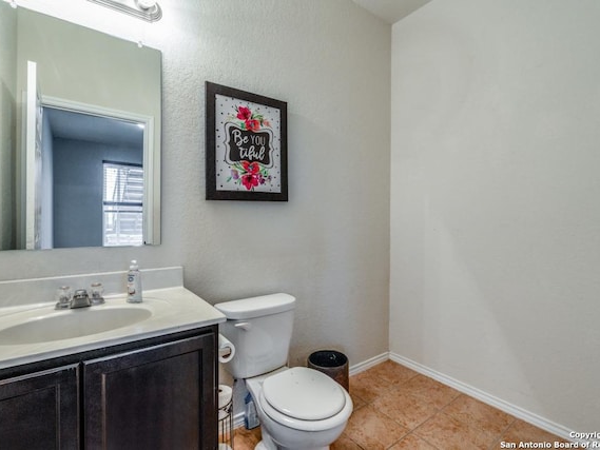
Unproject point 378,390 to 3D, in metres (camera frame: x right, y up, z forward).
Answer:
(0.54, -1.14, 2.13)

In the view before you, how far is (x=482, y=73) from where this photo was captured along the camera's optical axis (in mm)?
1990

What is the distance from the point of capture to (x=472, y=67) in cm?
204

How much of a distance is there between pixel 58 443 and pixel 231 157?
132cm

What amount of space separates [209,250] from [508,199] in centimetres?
180

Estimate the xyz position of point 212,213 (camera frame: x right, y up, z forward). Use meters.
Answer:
(-0.47, 0.06, 1.66)

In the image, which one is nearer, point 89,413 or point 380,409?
point 89,413

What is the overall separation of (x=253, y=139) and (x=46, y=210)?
1016 millimetres

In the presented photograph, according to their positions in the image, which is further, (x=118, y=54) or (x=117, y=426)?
(x=118, y=54)

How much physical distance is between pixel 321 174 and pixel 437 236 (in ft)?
3.16

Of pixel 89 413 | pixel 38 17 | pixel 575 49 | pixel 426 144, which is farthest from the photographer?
pixel 426 144

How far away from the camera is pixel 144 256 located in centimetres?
146

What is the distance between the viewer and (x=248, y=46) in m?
1.76

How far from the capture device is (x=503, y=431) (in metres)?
1.73

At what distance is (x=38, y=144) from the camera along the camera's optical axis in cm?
124

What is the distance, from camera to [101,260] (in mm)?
1364

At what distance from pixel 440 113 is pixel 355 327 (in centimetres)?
168

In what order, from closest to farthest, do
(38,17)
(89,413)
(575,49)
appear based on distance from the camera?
(89,413), (38,17), (575,49)

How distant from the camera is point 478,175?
2.04 metres

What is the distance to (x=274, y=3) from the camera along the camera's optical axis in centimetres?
185

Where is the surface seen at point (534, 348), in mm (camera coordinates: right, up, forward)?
(1353, -714, 1799)

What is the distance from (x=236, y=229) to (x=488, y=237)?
159 centimetres
